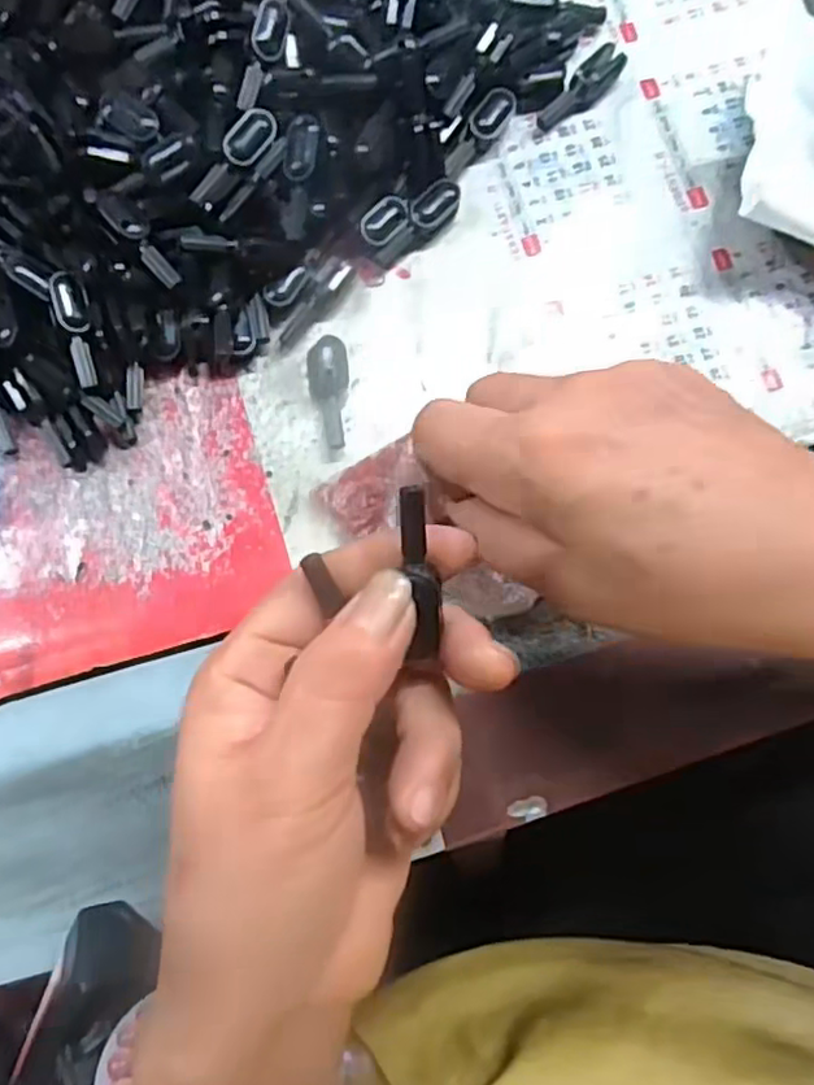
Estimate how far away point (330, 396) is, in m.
0.297
